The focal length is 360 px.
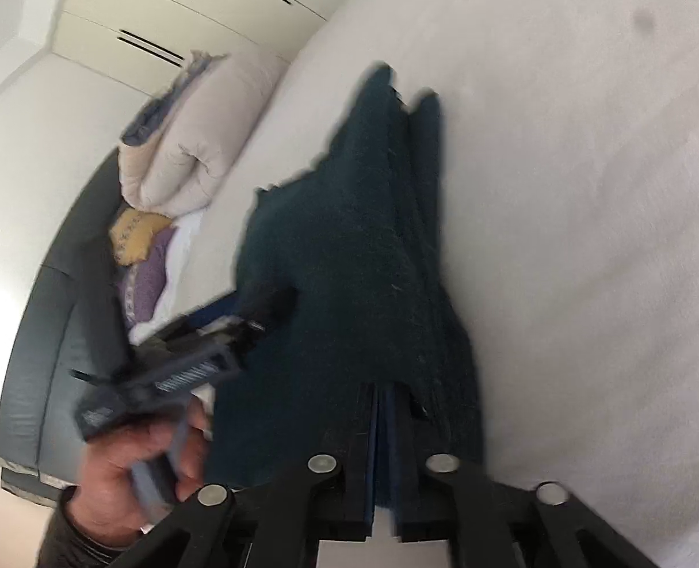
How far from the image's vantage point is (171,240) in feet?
4.758

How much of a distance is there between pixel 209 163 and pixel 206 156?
2.6 cm

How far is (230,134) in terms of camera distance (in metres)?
1.148

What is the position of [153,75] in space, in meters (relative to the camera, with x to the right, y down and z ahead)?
(-1.582, -1.636, 2.167)

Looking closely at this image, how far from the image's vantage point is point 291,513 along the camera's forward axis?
0.196 feet

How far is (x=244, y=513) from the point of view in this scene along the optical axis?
0.063 metres

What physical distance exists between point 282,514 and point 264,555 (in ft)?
0.037

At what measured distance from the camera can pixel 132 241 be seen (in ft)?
4.889

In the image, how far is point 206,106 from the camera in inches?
45.36

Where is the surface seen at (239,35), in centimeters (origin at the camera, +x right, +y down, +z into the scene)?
(-81.9, -172.7, 199.6)

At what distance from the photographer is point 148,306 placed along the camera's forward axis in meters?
1.292

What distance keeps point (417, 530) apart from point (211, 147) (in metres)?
1.260

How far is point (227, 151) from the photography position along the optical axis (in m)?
1.133

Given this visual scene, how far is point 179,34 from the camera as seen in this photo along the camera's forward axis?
1.921 metres

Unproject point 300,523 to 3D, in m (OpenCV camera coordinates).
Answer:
(-0.011, 0.045, 0.057)
